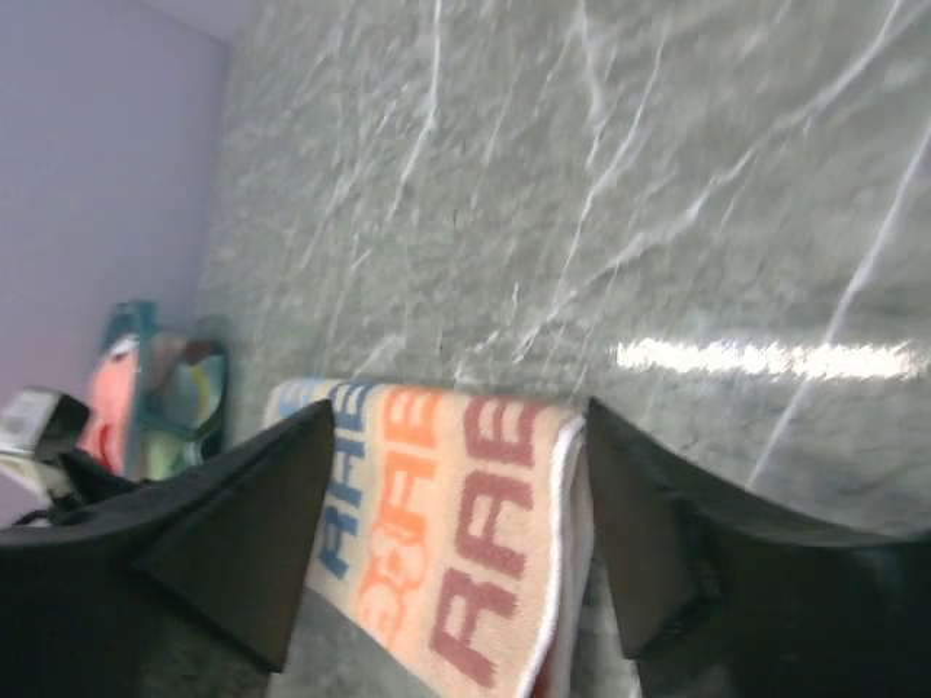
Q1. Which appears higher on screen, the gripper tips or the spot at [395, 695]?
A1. The gripper tips are higher in the photo.

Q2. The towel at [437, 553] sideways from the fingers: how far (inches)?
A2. Just about 0.5 in to the left.

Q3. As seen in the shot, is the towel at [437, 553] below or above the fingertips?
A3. In the shot, the towel at [437, 553] is below the fingertips.

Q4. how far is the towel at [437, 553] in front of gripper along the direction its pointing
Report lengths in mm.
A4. 10 mm in the pointing direction.

